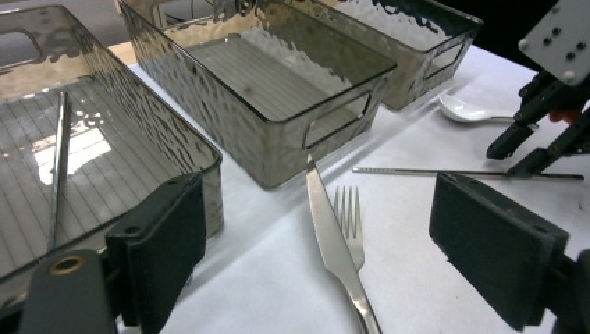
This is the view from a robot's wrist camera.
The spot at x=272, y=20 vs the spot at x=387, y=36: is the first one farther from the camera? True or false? True
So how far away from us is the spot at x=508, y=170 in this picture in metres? Roughly 0.288 m from the viewpoint.
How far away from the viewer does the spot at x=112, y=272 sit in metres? Close to 0.064 m.
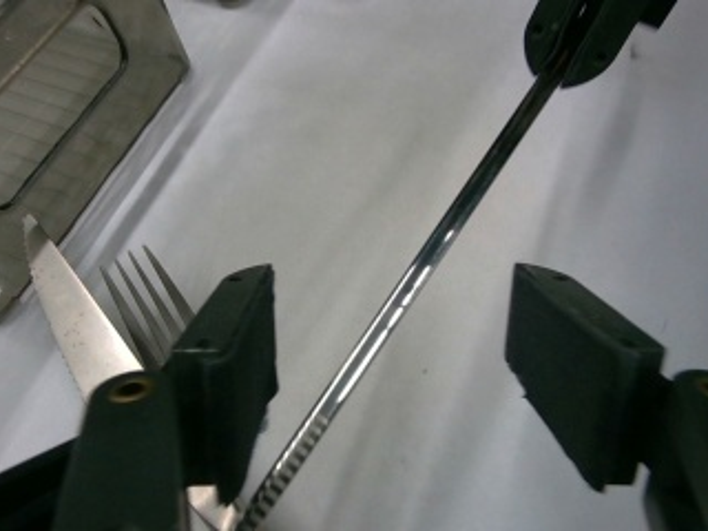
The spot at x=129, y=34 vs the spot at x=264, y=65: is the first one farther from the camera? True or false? False
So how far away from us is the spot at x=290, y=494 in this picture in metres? Roughly 0.151 m from the viewpoint.
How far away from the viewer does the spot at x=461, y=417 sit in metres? Close to 0.158 m.
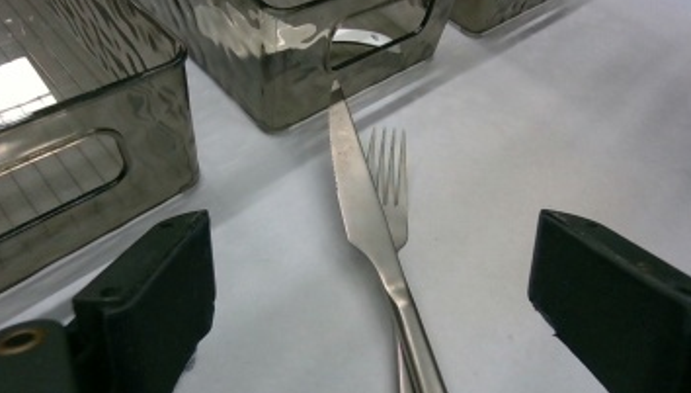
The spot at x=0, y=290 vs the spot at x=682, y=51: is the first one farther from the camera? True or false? False
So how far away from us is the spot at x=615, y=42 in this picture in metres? Roughly 0.366 m from the viewpoint.
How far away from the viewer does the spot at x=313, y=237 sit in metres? Close to 0.206 m.
